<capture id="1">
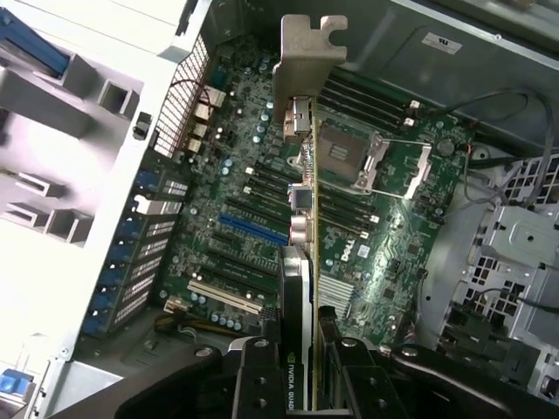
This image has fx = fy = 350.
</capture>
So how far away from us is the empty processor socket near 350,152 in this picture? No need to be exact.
about 39cm
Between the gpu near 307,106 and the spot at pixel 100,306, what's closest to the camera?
the gpu near 307,106
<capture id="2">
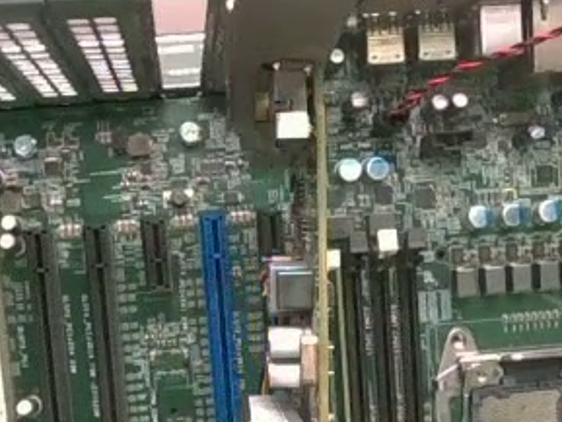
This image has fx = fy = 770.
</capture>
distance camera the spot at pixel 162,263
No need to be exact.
about 27cm
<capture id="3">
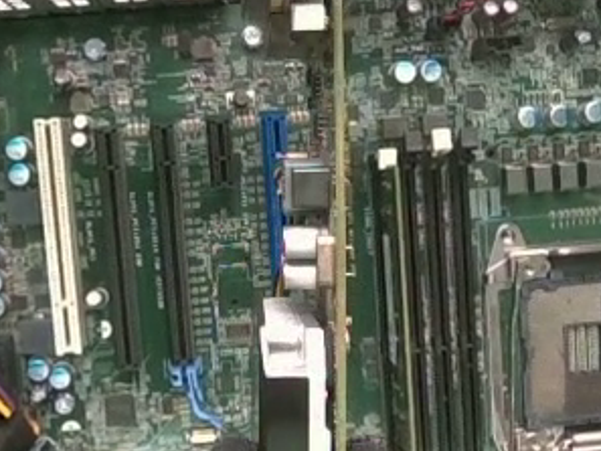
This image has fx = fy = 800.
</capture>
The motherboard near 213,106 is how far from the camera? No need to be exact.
about 30cm
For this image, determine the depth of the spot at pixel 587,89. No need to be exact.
about 31cm
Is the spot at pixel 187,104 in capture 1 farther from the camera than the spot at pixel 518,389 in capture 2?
yes
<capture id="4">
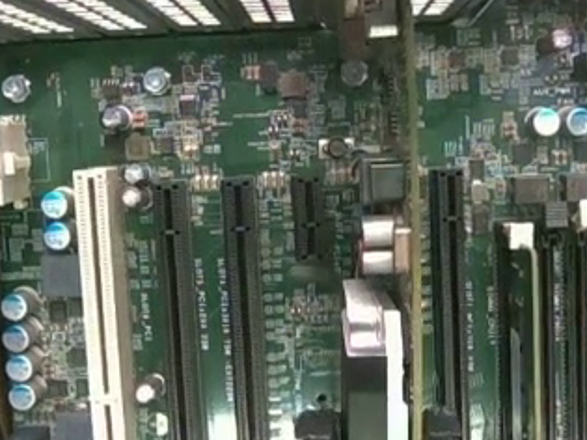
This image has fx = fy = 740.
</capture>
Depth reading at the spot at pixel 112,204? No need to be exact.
about 21cm
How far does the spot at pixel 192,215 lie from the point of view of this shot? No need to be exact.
about 22cm
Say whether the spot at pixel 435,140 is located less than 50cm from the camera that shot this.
yes
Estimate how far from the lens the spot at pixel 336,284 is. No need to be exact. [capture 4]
about 22cm
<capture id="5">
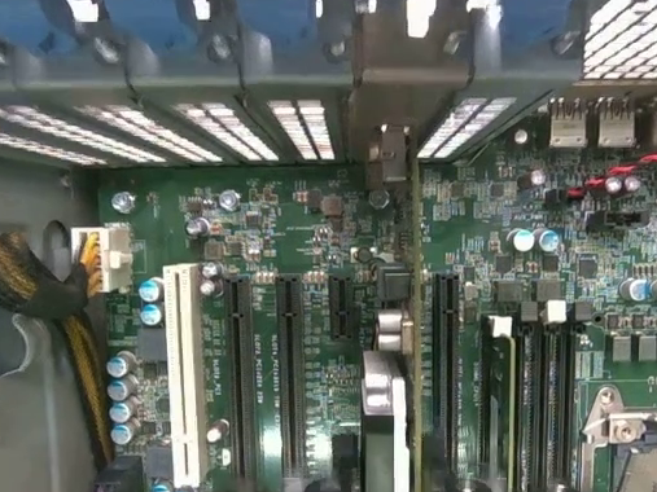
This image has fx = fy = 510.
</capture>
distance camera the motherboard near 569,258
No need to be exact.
about 20cm
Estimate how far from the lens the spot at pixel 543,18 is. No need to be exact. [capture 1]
about 25cm
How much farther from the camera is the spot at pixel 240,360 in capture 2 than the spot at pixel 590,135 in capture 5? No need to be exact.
9cm
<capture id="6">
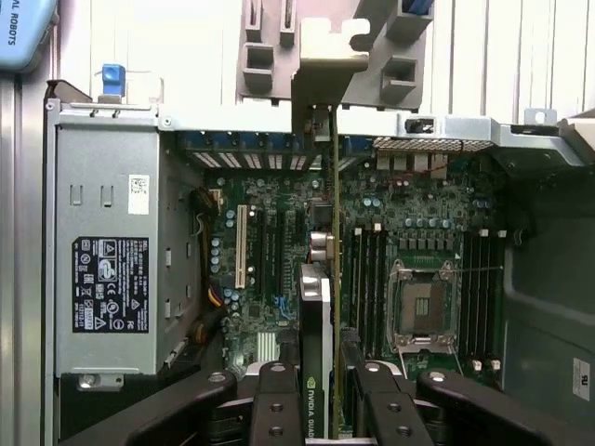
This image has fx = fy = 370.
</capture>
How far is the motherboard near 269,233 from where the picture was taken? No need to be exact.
about 39cm
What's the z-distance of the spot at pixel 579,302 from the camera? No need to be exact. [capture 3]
about 32cm
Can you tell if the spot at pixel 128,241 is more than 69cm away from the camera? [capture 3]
no
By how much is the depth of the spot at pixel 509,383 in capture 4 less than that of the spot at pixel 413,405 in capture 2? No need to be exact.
6cm
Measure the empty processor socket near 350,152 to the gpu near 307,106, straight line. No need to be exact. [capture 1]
about 26cm
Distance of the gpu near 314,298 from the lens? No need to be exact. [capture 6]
about 13cm
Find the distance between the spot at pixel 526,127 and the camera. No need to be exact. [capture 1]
about 37cm
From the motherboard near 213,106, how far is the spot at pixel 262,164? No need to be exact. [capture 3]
about 3cm
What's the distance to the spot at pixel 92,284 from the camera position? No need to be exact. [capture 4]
about 21cm
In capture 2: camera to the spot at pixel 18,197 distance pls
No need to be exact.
about 27cm
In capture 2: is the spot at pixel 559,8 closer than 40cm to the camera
yes
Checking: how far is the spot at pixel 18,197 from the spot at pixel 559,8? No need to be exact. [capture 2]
about 19cm
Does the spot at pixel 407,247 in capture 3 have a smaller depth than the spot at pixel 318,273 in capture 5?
no
